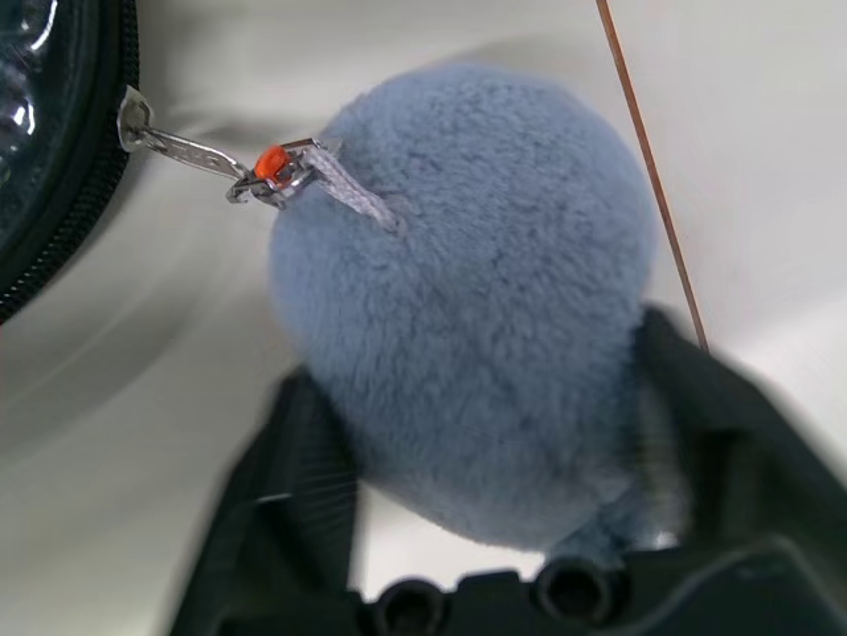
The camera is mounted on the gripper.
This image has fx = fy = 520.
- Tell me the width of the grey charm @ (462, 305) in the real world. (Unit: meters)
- 0.057 m
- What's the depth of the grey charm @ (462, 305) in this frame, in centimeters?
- 7.9 cm
